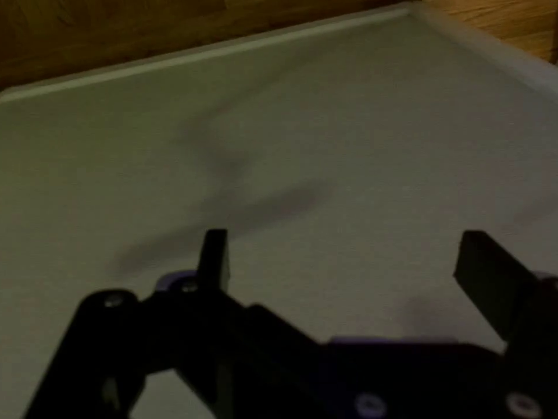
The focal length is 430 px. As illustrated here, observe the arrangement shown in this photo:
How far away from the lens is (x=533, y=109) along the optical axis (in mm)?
558

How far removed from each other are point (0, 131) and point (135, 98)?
1.075ft

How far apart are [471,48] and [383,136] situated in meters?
0.365

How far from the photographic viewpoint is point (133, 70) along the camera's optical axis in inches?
48.44

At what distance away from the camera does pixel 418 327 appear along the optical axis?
318 millimetres

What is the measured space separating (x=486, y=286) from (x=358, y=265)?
242 mm

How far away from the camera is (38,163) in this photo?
75.6cm

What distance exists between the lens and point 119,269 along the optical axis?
0.452 meters

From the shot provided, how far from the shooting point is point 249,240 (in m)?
0.445

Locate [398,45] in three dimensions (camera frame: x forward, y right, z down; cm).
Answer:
(92.6, 25.5, -35.2)

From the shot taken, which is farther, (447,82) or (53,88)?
(53,88)

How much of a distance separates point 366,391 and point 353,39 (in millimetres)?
1077

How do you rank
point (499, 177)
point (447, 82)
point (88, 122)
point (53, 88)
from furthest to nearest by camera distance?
point (53, 88), point (88, 122), point (447, 82), point (499, 177)

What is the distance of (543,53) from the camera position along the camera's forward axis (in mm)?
1317

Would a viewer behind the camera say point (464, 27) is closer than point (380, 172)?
No

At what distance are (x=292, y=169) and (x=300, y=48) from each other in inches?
24.58

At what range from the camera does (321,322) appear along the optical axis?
341 mm

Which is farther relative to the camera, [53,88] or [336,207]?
[53,88]

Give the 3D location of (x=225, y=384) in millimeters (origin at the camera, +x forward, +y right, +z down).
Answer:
(100, -13, 41)

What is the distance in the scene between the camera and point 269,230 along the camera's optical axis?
0.453 meters

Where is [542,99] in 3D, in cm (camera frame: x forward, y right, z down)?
(57.6, 34.6, -14.5)

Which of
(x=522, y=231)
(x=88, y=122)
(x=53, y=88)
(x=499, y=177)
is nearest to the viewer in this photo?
(x=522, y=231)

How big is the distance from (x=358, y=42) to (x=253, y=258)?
76.5 cm
